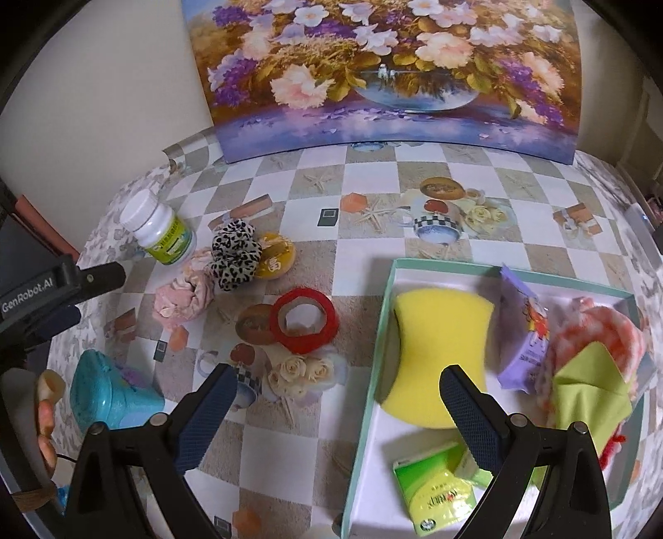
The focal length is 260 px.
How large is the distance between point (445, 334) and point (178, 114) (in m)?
0.602

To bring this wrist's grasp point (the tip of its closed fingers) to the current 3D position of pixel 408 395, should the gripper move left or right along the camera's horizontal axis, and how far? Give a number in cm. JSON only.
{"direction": "right", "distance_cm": 4.5}

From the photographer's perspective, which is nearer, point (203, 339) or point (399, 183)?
point (203, 339)

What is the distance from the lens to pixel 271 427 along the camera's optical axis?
0.186 m

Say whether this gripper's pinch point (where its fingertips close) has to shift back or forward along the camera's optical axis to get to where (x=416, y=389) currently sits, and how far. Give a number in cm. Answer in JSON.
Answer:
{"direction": "forward", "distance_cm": 2.1}

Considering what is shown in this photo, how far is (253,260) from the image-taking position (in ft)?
0.716

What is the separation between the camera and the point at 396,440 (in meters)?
0.163

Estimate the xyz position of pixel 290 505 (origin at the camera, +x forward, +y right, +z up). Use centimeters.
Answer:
(15.3, -3.7, -17.5)

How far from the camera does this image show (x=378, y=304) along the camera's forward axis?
0.707ft

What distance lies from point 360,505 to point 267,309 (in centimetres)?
19.1

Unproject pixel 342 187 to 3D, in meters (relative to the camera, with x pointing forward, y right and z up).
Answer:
(0.283, 0.008, 0.124)

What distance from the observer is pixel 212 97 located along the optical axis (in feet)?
0.892

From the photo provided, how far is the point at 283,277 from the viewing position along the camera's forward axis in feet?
0.803

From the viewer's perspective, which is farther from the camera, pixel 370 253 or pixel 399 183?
pixel 399 183

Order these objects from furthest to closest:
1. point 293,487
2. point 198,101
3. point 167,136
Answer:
1. point 167,136
2. point 198,101
3. point 293,487

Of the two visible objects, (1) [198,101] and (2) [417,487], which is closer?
(2) [417,487]

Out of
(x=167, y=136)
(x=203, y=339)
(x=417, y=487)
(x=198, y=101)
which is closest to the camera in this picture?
(x=417, y=487)

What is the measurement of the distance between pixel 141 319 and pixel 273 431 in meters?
0.232

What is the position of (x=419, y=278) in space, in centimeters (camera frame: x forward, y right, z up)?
(20.7, 7.0, 1.2)

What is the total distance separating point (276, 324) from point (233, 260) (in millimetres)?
73

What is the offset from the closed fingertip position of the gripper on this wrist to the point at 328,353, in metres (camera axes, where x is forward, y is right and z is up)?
(0.076, -0.007, -0.014)

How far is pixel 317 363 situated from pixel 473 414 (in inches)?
5.68

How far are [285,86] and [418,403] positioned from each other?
15.47 inches

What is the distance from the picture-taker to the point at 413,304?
17.4 cm

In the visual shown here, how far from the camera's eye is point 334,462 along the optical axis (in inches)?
6.53

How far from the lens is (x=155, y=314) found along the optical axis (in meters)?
0.241

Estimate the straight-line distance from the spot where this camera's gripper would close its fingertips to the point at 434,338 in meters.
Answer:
0.073
